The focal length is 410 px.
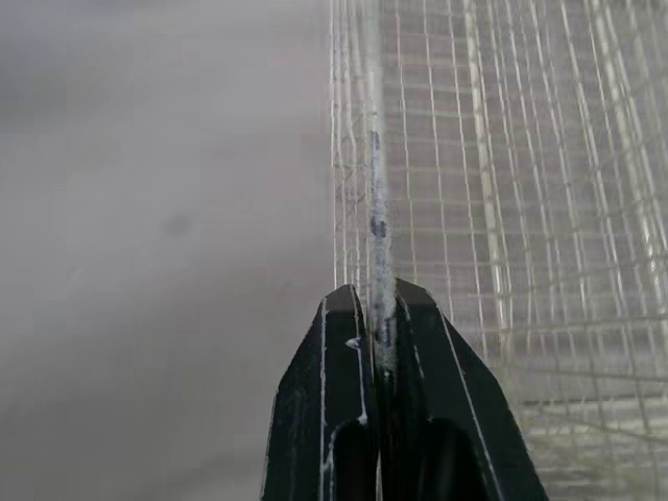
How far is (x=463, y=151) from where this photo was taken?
195 mm

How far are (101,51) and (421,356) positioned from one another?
0.617ft

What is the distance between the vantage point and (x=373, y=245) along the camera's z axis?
78 millimetres

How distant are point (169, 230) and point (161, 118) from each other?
0.05 m

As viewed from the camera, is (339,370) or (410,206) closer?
(339,370)

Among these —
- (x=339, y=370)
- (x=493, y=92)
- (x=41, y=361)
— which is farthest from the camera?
(x=493, y=92)

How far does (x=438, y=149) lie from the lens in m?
0.19

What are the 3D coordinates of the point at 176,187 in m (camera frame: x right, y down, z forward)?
(-0.063, -0.027, 0.167)

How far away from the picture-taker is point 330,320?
2.77 inches

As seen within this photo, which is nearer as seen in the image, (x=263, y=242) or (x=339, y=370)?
(x=339, y=370)

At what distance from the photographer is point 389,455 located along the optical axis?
0.218ft

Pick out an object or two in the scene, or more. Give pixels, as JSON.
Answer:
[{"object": "thin wire", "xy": [374, 208]}]

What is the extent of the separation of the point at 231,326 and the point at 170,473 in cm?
5.4

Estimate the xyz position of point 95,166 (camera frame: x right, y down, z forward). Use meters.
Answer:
(-0.096, -0.035, 0.165)

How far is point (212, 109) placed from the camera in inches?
6.92

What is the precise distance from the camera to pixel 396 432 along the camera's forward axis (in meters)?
0.07

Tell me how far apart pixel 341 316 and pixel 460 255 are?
12.6 cm

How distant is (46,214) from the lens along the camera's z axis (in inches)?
6.23
